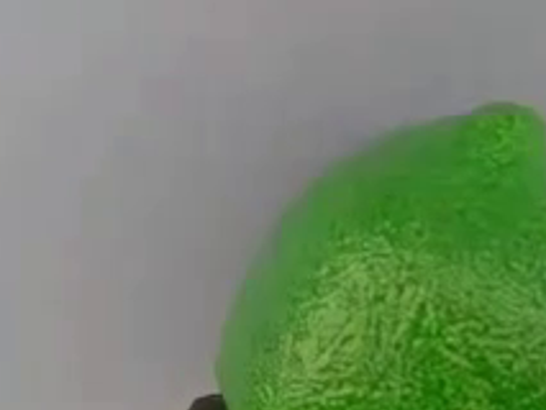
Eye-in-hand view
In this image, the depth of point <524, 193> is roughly 8.9 centimetres.
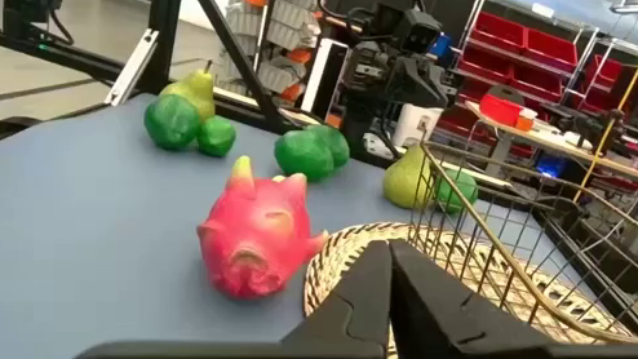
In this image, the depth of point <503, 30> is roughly 351.4 centimetres.
